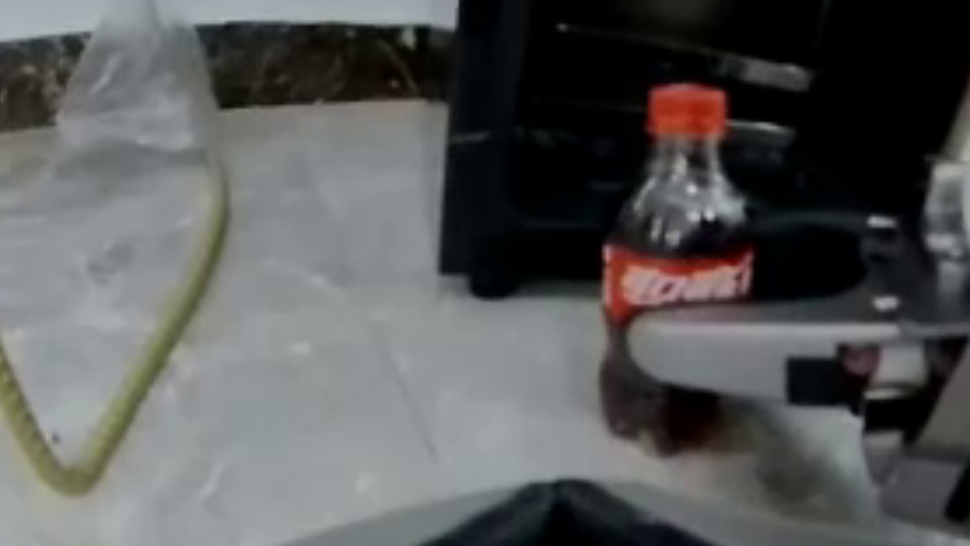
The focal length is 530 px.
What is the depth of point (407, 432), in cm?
22.8
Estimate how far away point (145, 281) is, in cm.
28.4
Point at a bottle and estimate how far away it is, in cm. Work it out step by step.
Position in the image: (681, 246)
Opposite edges: (603, 267), (750, 271)
Size in pixels = √((750 − 603)² + (271 − 267)²) = 147 px
Actual size ≈ 5.7 cm
Distance = focal length × actual size / size in pixels = 530 × 5.7 / 147 = 20.6 cm
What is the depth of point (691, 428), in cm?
23.4
